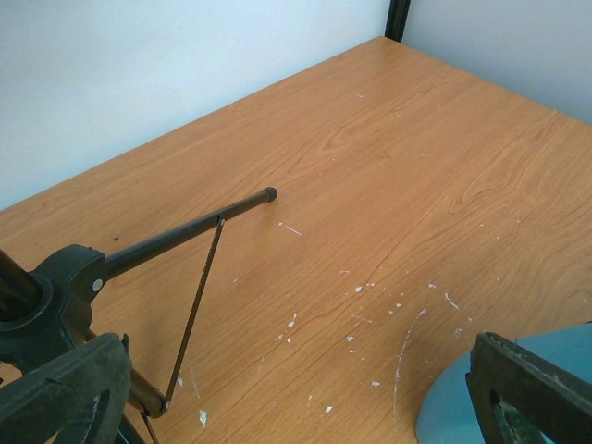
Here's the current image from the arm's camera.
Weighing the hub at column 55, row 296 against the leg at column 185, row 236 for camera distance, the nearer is the hub.
